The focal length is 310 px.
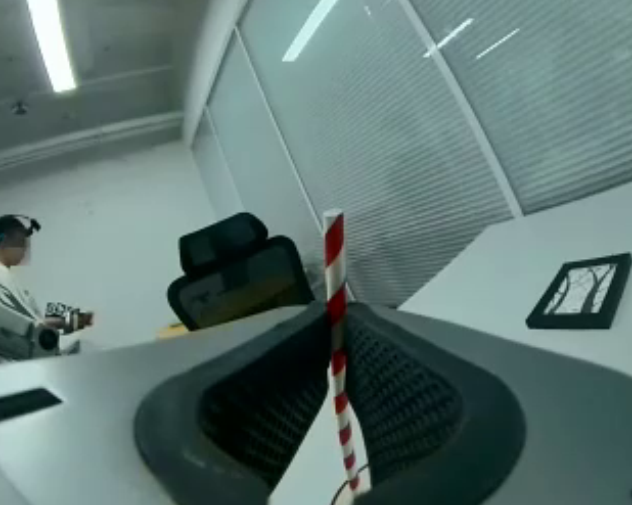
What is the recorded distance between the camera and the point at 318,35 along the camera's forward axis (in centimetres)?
114.8

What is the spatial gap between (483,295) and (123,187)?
151.63 inches

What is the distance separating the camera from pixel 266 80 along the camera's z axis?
1.638m

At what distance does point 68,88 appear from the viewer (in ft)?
6.816

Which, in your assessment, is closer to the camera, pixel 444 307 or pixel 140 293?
pixel 444 307

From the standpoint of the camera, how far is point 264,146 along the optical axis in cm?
196.7

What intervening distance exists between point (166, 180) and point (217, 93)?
1.614 meters

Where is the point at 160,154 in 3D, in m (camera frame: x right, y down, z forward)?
(-1.953, -1.114, 3.498)

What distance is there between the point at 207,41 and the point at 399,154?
6.599ft

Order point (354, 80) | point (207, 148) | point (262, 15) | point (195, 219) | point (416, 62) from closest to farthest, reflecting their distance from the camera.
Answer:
point (416, 62)
point (354, 80)
point (262, 15)
point (207, 148)
point (195, 219)

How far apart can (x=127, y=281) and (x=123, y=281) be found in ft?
0.146

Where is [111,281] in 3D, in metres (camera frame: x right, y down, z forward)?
(-2.210, 0.422, 3.184)

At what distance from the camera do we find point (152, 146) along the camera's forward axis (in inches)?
136.73

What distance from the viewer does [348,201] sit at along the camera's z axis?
1493mm

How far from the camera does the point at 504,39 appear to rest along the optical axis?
61.6cm

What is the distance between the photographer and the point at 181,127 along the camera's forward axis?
354.1 centimetres

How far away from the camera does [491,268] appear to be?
0.628 m

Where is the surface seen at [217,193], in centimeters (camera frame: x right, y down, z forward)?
(-105.0, -59.2, 319.6)

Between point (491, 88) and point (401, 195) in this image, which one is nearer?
point (491, 88)

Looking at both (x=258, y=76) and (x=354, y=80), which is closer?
(x=354, y=80)

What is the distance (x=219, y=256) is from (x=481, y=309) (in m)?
0.939

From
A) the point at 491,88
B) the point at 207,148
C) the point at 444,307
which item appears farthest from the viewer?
the point at 207,148

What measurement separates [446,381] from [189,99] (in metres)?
3.556
